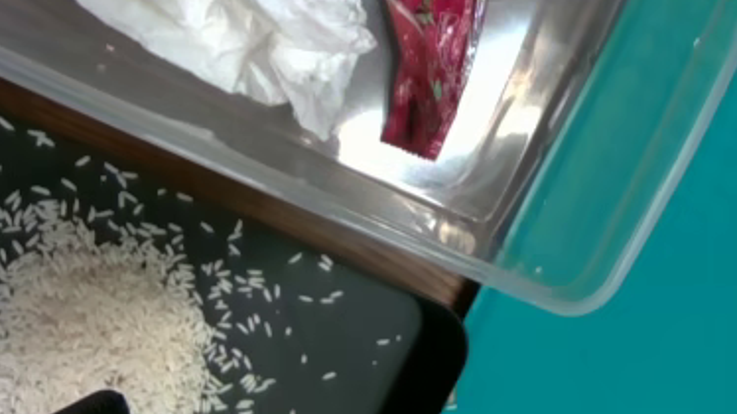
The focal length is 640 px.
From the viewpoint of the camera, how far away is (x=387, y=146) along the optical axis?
0.990 ft

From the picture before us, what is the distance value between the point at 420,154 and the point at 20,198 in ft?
0.546

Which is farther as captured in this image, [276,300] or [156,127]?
[276,300]

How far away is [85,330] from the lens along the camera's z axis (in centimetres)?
29.0

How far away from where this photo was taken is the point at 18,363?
0.292 m

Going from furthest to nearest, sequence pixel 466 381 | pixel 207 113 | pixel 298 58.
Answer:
1. pixel 466 381
2. pixel 207 113
3. pixel 298 58

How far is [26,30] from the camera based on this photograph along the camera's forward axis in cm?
26.6

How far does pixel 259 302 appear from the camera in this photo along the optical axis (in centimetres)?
30.6

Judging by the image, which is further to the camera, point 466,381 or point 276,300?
point 466,381

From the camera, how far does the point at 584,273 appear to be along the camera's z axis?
0.754 ft

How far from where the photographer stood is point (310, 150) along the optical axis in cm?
29.5

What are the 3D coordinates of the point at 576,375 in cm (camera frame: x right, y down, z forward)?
(11.6, 9.4, 34.6)

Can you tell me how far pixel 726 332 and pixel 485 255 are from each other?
16.7 cm

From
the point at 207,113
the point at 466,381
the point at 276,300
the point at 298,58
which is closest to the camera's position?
the point at 298,58

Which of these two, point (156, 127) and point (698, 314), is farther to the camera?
point (698, 314)

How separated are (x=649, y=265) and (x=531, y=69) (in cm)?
13.0

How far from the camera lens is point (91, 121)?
0.922ft

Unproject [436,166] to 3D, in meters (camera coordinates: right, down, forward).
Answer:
(0.034, -0.020, 0.308)

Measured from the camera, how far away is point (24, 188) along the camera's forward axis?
0.280 meters

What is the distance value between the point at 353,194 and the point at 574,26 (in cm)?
13.6

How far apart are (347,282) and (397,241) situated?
3.7 centimetres

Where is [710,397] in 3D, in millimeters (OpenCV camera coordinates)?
(206, 115, 365)

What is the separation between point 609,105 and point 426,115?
106 mm
